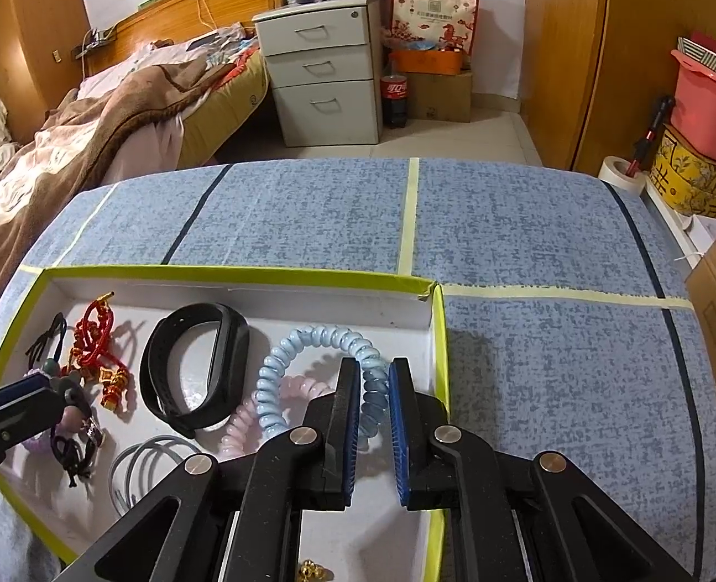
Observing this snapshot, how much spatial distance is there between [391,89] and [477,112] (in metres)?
0.473

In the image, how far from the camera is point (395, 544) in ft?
0.319

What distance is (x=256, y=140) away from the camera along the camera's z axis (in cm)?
133.2

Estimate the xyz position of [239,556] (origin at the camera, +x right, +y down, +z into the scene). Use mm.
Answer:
(-21, 45, 42)

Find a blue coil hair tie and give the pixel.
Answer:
[308,341]

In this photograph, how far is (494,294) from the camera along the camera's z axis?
158mm

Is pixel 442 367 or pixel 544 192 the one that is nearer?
pixel 442 367

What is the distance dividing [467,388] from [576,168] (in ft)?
2.992

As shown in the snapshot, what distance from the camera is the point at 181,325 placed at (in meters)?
0.158

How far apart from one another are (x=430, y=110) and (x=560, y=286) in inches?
53.75

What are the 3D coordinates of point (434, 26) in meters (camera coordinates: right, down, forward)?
(0.288, -1.036, 1.011)

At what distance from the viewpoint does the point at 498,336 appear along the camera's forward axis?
14.5cm

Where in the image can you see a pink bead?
[70, 419]

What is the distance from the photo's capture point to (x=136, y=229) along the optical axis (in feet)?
0.757

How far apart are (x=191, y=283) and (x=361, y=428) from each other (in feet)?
0.347

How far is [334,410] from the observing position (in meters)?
0.087

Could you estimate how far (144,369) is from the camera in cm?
13.4

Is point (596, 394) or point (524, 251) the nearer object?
point (596, 394)

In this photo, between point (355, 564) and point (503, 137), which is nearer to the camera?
point (355, 564)
